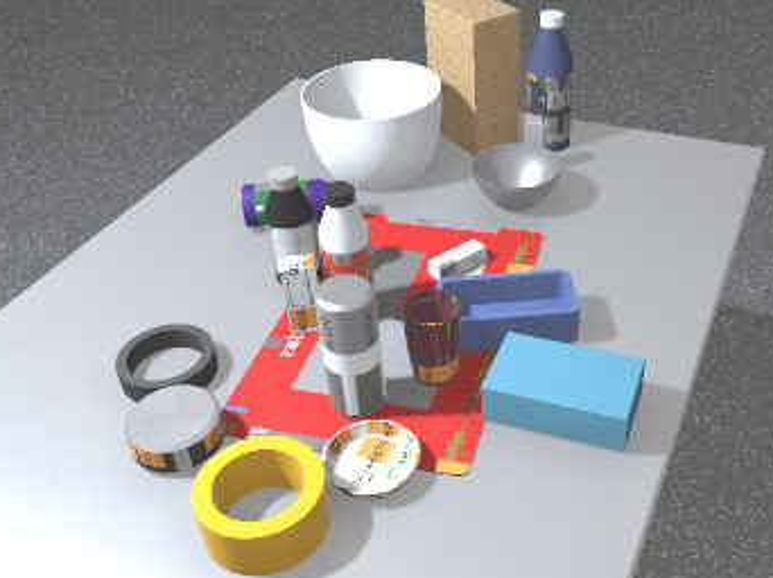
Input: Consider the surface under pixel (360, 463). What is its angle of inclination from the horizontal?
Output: roughly 0°
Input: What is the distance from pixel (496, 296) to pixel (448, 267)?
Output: roughly 7 cm
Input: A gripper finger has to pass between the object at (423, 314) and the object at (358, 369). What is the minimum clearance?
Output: roughly 3 cm
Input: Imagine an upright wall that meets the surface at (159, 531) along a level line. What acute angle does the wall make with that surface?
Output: roughly 90°
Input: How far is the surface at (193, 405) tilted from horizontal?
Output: roughly 0°
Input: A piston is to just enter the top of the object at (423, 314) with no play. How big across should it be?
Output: roughly 5 cm
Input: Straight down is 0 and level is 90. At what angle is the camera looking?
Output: roughly 53°
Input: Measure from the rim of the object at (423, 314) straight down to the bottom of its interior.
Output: roughly 8 cm
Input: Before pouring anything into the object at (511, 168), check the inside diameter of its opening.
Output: roughly 11 cm
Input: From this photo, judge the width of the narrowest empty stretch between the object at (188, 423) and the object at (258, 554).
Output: roughly 4 cm
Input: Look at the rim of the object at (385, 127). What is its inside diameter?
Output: roughly 18 cm
